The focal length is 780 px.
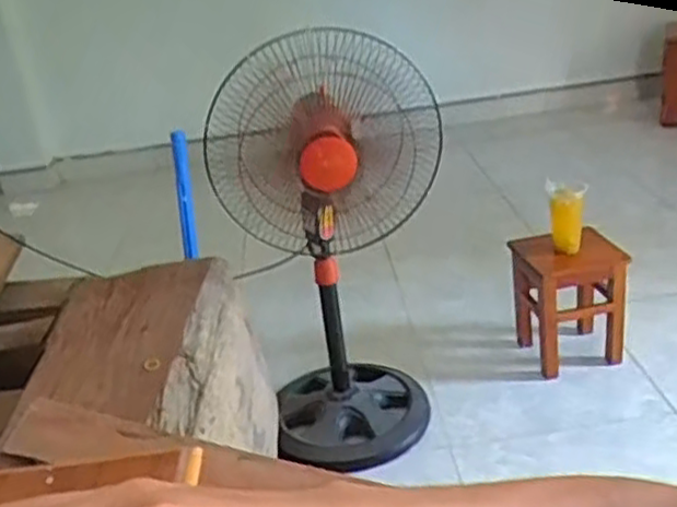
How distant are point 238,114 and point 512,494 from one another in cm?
101.5

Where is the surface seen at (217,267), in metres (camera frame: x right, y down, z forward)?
(-0.234, 0.026, 1.503)

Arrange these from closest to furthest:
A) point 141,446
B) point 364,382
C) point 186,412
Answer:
point 141,446
point 186,412
point 364,382

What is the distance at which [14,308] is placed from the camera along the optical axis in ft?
4.901

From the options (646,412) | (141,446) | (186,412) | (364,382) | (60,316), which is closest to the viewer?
(141,446)

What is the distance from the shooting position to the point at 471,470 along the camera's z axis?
160.7cm

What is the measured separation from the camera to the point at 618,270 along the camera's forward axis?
1640 mm

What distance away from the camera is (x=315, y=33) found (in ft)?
4.073

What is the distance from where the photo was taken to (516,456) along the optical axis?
1.606 m

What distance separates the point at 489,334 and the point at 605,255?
40.7 cm

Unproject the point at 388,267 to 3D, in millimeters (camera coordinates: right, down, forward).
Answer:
(147, 40, 2280)

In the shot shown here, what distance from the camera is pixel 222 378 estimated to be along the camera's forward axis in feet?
4.258

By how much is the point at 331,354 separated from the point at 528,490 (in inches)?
56.57

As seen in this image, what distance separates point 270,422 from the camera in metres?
1.593

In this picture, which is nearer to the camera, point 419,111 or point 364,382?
point 419,111

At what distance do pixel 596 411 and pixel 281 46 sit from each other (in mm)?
978

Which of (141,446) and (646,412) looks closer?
(141,446)

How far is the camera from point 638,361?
1706 mm

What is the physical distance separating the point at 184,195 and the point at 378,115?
737 mm

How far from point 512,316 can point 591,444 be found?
1.835 feet

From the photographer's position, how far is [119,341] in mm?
1312

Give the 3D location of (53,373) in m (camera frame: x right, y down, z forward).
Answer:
(-0.462, 0.194, 1.260)

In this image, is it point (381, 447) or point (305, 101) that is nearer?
point (305, 101)
